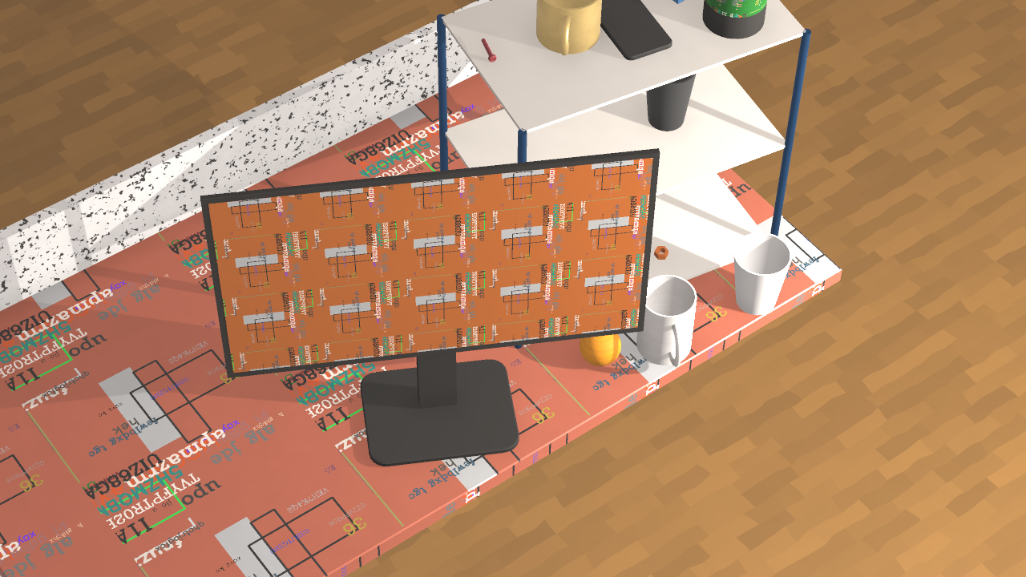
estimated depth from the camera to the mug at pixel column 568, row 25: 9.2 feet
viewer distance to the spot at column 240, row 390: 10.1 feet
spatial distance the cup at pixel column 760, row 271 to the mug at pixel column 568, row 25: 1.9 feet
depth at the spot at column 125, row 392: 10.0 feet
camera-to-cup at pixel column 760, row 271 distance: 10.5 feet
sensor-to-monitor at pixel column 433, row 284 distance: 9.2 feet
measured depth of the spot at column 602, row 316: 9.6 feet
